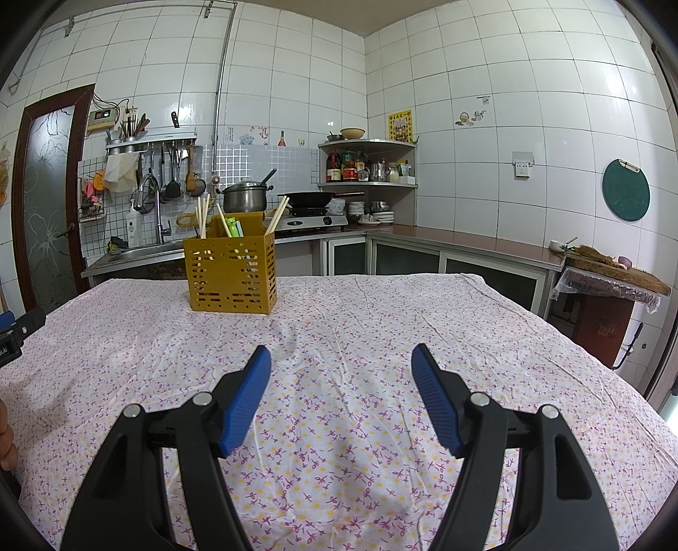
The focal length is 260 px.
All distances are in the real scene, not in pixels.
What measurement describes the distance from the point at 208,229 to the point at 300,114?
1698 mm

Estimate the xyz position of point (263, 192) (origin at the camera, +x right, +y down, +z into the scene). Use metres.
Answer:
(-0.409, -0.463, 1.309)

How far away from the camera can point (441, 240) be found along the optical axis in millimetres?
1191

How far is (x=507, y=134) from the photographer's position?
1.203 meters

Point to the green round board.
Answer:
[626,190]

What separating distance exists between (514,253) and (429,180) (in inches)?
41.19

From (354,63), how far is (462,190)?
160.8 centimetres

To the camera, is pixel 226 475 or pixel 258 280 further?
pixel 258 280

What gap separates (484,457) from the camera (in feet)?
0.153

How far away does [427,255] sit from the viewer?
1.273m

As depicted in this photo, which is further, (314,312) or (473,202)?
(473,202)

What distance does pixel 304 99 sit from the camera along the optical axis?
1.677 meters

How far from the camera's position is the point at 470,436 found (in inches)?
2.30

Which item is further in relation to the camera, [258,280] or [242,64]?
[242,64]

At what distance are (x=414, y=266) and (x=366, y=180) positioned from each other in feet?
2.682

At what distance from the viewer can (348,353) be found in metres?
0.312

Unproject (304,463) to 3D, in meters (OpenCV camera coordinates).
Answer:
(-0.027, 0.138, 0.158)

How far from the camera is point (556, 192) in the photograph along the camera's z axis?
1055 millimetres
